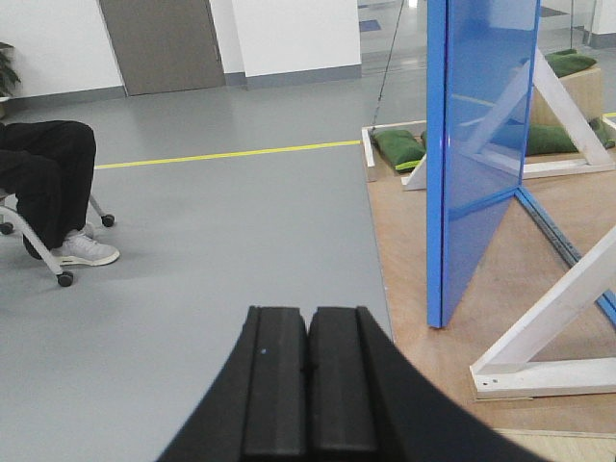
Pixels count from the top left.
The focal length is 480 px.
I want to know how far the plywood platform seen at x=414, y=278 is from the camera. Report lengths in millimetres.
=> 1584
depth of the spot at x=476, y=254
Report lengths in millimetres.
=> 1559
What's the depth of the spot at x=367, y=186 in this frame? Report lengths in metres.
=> 2.238
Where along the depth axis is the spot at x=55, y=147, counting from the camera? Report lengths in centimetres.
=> 178.4
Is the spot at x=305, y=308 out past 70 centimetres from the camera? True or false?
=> true
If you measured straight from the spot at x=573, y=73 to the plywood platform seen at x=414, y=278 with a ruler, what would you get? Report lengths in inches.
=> 55.6
